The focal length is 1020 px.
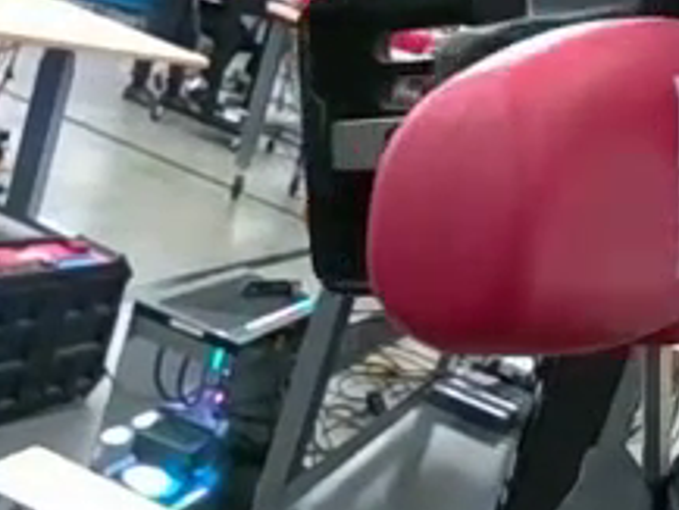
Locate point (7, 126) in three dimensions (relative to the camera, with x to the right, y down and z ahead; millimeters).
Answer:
(-1288, -505, 4504)

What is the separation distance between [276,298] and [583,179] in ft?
7.414

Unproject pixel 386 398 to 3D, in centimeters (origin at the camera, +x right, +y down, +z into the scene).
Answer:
(13.8, 40.0, 284.3)

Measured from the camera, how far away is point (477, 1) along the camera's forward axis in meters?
0.167

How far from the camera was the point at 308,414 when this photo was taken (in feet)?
6.549

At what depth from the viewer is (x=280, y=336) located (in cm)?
218.4

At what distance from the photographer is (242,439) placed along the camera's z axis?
2210mm

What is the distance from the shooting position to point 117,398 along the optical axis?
224.1cm

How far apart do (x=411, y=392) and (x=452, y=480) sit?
464 mm

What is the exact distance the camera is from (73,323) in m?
2.626

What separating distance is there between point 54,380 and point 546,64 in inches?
104.95

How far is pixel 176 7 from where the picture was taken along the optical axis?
523.3 centimetres

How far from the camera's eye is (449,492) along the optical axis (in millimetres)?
2375

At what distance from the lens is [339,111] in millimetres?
195

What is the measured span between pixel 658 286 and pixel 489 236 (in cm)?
1.7

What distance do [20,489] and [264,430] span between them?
145.1 cm

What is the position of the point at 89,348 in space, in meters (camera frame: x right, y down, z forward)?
(-0.601, 0.239, 2.709)

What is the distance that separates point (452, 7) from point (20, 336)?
96.38 inches
